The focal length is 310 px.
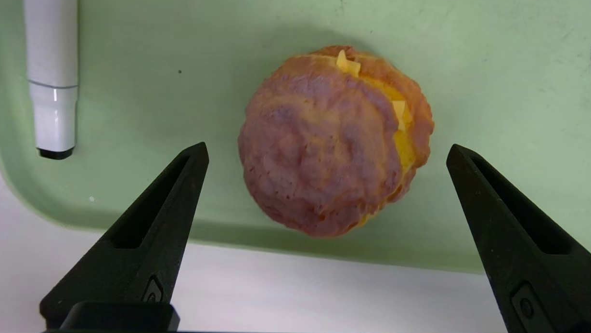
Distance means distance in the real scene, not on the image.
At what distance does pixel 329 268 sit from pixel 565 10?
165 millimetres

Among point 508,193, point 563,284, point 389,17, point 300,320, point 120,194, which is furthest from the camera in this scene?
point 300,320

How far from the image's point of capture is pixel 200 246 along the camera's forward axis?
0.18 m

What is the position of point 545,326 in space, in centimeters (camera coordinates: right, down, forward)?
(5.5, 3.5, 6.7)

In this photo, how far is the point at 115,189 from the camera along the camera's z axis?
0.17 metres

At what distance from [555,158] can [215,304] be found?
8.16 inches

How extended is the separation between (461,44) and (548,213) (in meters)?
0.10

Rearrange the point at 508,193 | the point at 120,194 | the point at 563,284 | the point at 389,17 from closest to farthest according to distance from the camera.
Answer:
the point at 563,284 → the point at 508,193 → the point at 389,17 → the point at 120,194

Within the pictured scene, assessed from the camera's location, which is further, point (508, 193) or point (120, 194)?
point (120, 194)

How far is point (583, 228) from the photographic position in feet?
0.54

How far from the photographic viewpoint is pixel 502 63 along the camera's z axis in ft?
0.45

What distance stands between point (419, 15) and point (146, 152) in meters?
0.14

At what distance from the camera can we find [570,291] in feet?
0.20

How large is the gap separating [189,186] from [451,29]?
0.12 m

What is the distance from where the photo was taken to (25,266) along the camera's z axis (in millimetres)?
198

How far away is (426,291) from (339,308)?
0.177 feet

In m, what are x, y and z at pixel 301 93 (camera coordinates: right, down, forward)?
(0.002, -0.023, 0.099)

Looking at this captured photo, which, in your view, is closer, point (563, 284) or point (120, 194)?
point (563, 284)

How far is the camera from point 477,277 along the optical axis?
18.0 cm

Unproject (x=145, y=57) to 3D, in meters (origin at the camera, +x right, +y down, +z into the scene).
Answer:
(-0.070, -0.051, 0.145)

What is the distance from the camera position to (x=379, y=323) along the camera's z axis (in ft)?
0.65

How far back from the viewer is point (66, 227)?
0.17 metres

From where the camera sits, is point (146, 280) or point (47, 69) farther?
point (47, 69)
